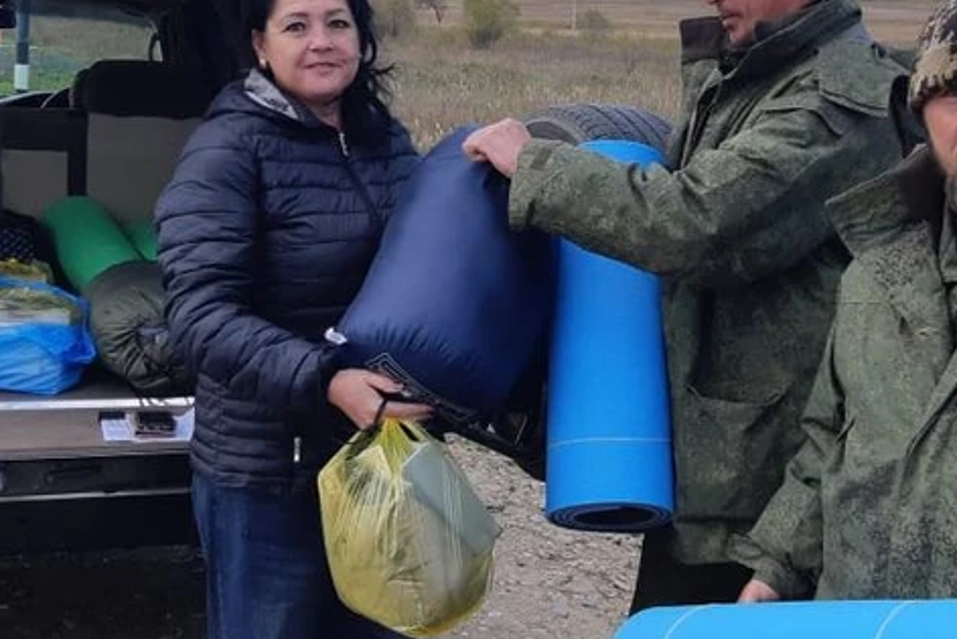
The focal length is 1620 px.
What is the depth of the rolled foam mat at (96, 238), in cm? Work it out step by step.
Edges: (55, 201), (92, 283)
Physical size ≈ 26.2 cm
Apparent size = sqrt((92 - 55)^2 + (283 - 201)^2) = 90 px
Depth = focal length * physical size / apparent size = 1620 * 26.2 / 90 = 471.6 cm
